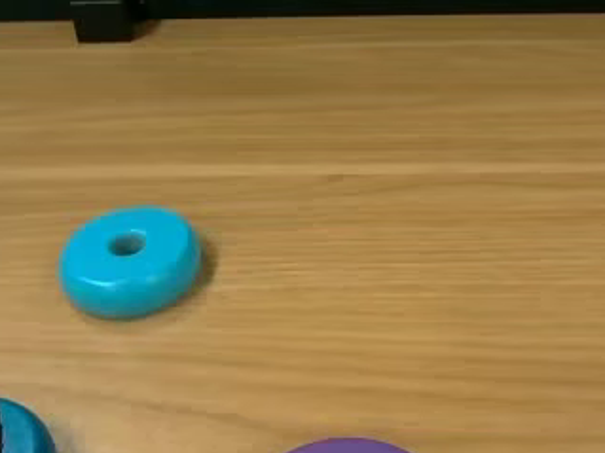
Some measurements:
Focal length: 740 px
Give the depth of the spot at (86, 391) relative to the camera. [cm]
30.5 centimetres
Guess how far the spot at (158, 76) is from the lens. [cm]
52.7 centimetres
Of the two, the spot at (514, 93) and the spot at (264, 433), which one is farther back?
the spot at (514, 93)
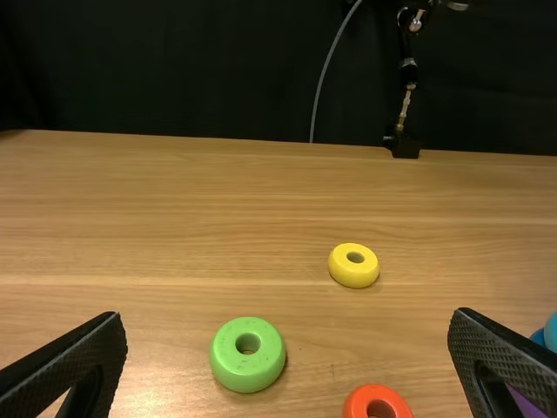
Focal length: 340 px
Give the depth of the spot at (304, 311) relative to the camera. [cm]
28.9 centimetres
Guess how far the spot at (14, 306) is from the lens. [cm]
26.8 centimetres
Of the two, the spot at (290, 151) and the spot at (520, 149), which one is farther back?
the spot at (520, 149)
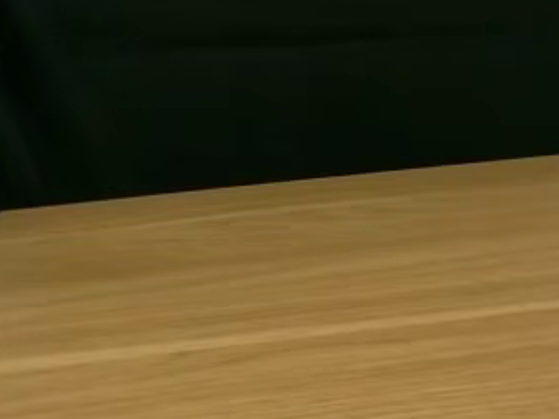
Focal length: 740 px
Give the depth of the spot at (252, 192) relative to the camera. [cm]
61.5 centimetres
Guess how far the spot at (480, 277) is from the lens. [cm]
46.1 centimetres
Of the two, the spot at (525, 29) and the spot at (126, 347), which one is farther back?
the spot at (525, 29)
